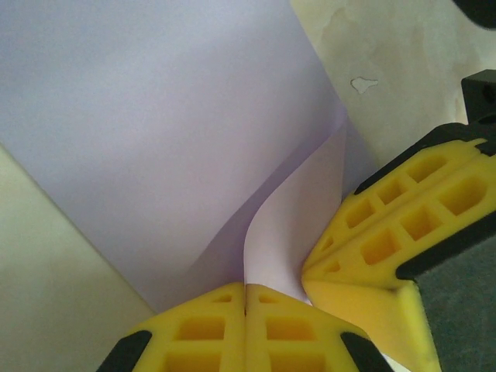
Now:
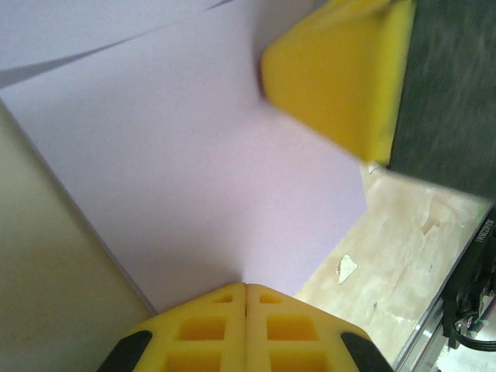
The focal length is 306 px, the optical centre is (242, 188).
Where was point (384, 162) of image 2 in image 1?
moved
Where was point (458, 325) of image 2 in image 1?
out of view
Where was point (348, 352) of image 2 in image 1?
on the gripper
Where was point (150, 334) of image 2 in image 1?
on the gripper
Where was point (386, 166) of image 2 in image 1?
moved
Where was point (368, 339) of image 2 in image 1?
on the gripper
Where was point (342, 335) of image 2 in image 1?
on the gripper
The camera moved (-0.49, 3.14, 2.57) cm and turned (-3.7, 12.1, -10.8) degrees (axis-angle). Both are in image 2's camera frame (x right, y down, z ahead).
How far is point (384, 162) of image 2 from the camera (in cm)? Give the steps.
Same point in image 1: it moved, so can't triangulate
Depth: about 6.8 cm
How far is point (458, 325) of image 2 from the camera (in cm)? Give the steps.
Same point in image 1: out of view, so can't triangulate
Depth: about 25.9 cm
